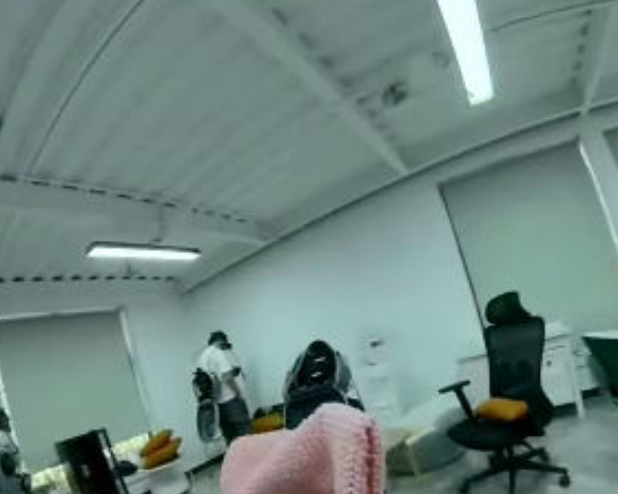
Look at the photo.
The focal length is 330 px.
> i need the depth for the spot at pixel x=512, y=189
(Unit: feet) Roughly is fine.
Around 10 ft.
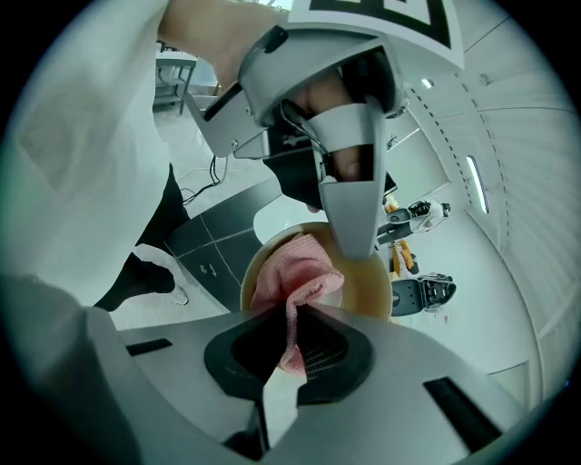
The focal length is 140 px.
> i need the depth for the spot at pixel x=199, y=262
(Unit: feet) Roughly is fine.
Around 1 ft.
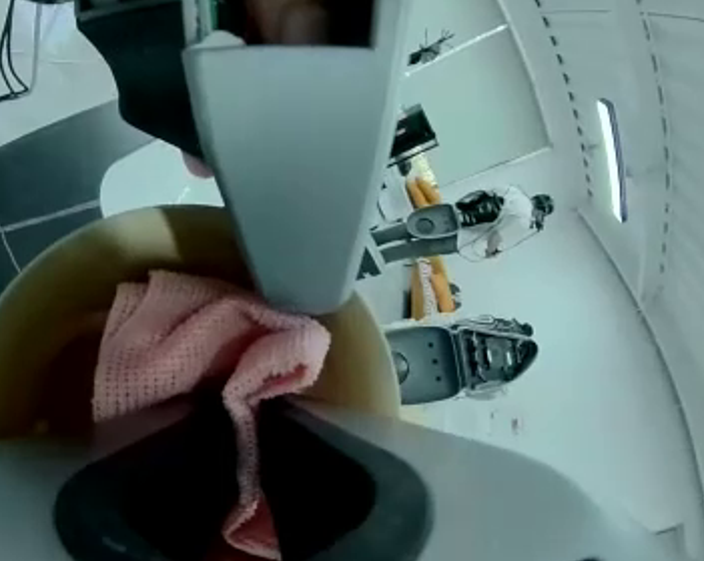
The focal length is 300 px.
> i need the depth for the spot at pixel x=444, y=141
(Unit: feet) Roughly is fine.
Around 13 ft.
